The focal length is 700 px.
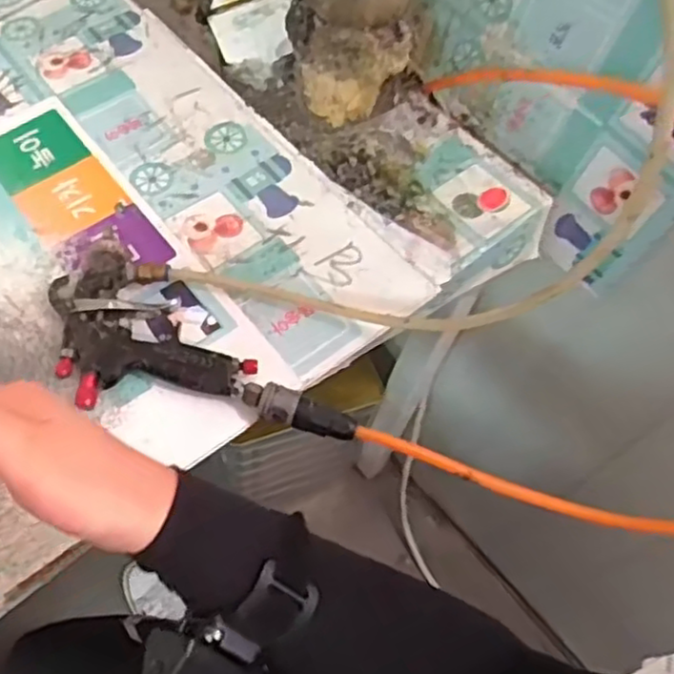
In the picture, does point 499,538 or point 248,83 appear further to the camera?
point 499,538

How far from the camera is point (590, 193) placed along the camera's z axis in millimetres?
652

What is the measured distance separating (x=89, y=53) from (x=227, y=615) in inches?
23.01

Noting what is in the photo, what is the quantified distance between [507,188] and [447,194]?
5.4 centimetres

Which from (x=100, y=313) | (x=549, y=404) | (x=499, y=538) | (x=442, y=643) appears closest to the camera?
(x=442, y=643)

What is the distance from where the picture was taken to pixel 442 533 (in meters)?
1.268

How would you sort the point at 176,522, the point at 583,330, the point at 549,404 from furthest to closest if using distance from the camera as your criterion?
the point at 549,404 → the point at 583,330 → the point at 176,522

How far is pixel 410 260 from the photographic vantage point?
60.2 cm

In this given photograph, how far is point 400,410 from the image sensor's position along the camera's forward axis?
3.343 ft

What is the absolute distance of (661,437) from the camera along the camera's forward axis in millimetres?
811

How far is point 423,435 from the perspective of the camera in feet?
3.583

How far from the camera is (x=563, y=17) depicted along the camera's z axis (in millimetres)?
577

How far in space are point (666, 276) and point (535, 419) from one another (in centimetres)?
33.2

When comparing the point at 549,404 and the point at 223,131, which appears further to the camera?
the point at 549,404

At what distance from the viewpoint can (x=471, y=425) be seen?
101.7 cm

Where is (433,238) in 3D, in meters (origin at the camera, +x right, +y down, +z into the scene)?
(0.079, -0.085, 0.617)

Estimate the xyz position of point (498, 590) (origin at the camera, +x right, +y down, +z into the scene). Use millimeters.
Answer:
(267, 434, 1271)

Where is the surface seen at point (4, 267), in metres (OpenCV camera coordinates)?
(-0.282, -0.059, 0.556)

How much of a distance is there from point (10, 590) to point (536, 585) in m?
0.960

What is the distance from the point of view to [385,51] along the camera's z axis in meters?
0.583

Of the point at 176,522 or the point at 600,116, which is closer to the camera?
the point at 176,522

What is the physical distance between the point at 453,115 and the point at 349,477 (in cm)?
74.3

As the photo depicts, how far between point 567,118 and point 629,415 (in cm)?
35.3
